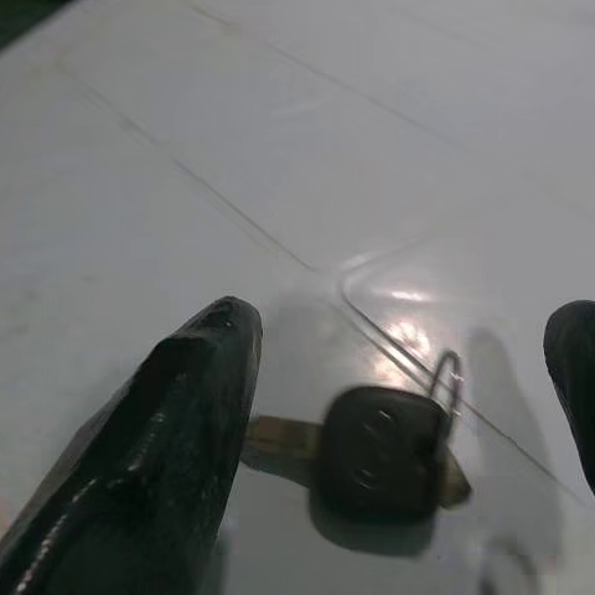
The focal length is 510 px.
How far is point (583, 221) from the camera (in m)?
0.212
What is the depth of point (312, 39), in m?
0.327
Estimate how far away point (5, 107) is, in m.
0.250
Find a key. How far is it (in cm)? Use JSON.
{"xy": [384, 465], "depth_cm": 11.9}
